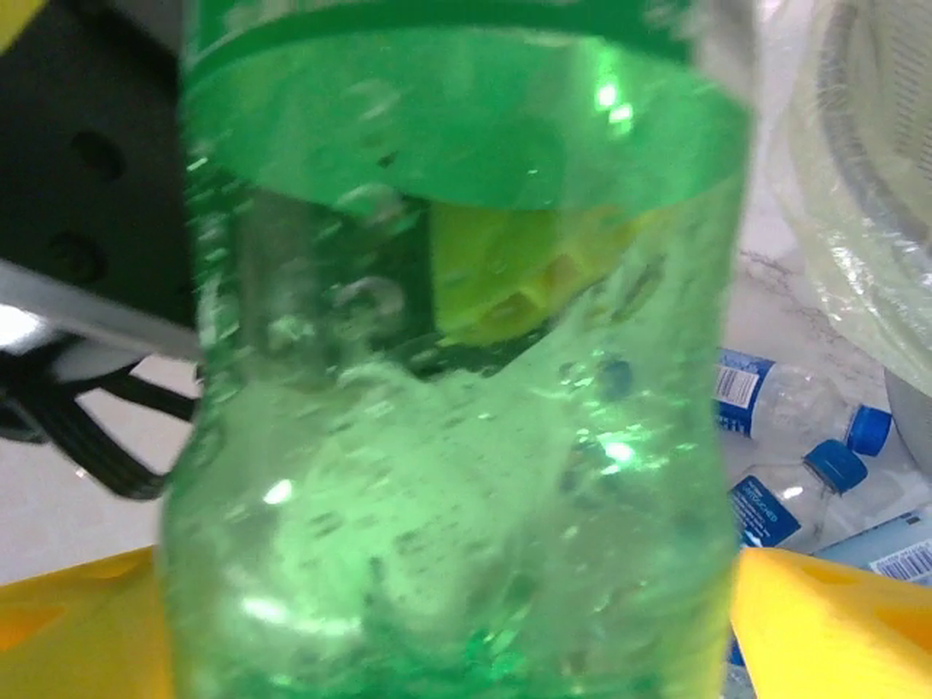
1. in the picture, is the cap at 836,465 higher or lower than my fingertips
higher
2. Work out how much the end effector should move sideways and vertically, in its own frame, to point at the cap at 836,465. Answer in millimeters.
225 millimeters to the right, then 136 millimeters down
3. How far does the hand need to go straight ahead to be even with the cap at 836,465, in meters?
0.222 meters
